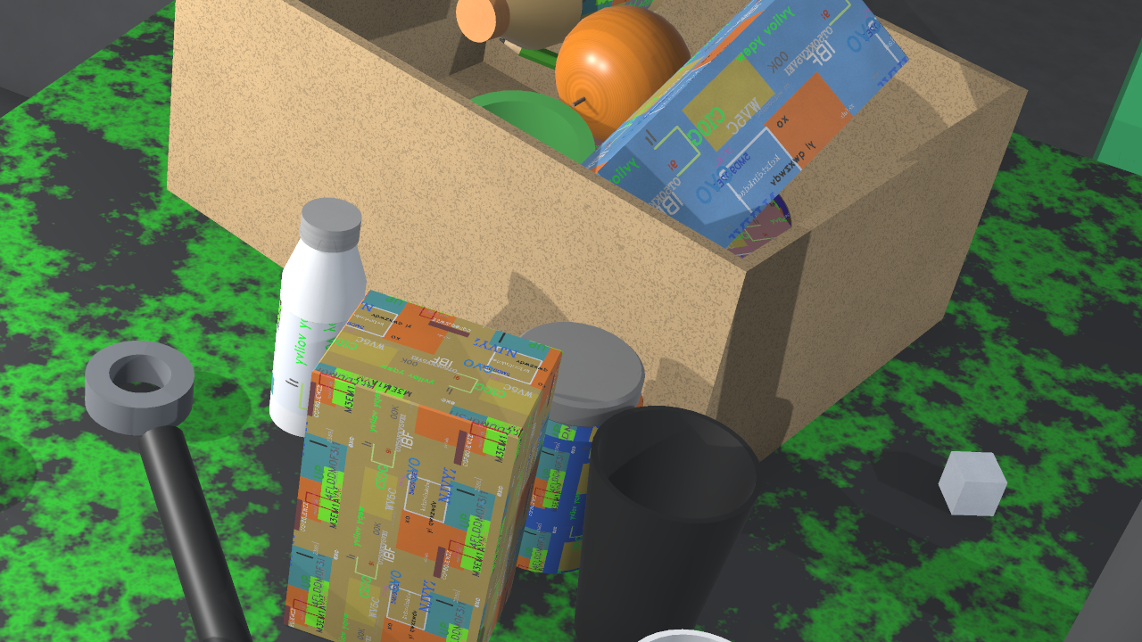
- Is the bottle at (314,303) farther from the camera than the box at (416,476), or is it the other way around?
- the bottle
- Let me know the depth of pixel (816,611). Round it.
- 36 inches
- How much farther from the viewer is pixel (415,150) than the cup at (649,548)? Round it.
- 6 inches
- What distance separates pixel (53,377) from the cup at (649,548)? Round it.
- 14 inches
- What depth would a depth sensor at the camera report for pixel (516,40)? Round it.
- 42 inches
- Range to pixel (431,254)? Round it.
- 38 inches
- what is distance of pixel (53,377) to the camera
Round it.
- 37 inches
